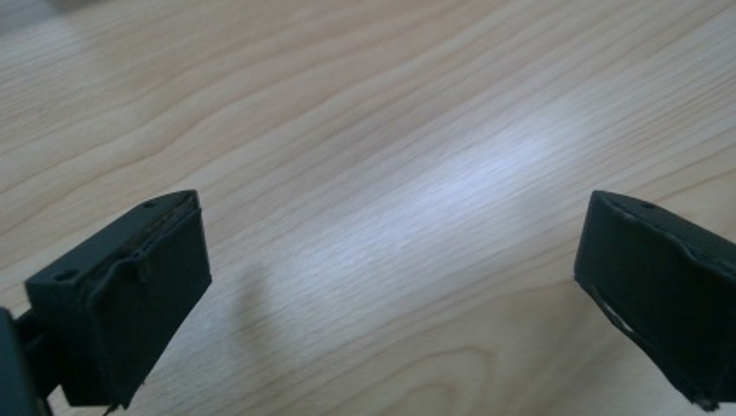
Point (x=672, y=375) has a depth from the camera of sixty-seven millimetres.
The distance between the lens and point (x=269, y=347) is one hundred four millimetres.
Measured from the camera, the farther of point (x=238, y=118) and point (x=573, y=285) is point (x=238, y=118).
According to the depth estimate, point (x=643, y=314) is seventy-two millimetres from the camera.
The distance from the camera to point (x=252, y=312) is one hundred eight millimetres.
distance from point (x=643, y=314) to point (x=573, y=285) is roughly thirty-seven millimetres
